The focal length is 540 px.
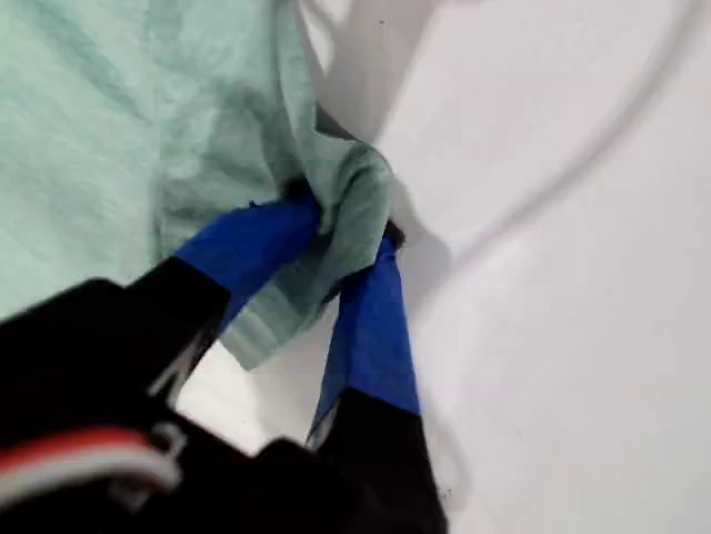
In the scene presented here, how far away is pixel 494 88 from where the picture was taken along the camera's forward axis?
0.15 metres

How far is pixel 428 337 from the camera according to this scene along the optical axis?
0.647 feet

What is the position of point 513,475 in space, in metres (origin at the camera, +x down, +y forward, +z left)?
(0.082, 0.217, -0.064)

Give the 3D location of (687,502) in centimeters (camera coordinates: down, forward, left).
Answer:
(8.6, 20.0, -12.2)

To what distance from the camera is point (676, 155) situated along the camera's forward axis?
0.493ft

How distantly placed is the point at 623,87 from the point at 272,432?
0.624 feet

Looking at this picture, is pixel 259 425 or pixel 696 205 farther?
pixel 259 425

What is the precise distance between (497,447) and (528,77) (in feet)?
0.45

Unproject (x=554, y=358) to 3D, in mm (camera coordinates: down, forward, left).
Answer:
(31, 187, -69)

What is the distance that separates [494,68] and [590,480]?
6.07 inches

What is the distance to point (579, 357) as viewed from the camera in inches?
7.30

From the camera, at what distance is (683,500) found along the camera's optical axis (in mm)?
200

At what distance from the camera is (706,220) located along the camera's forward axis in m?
0.15

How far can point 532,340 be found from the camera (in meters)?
0.19

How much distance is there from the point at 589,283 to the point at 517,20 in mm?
82

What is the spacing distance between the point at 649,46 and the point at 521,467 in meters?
0.15

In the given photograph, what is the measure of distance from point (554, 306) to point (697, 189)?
0.172ft

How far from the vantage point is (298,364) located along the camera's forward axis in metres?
0.22

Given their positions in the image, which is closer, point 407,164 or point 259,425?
point 407,164

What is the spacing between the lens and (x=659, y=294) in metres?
0.17
